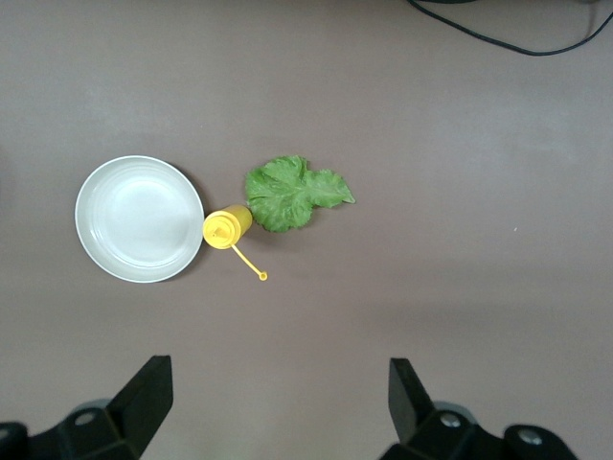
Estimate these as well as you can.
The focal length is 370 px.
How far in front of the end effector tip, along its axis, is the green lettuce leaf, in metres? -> 0.429 m
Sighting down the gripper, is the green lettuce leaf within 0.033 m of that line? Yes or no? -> no
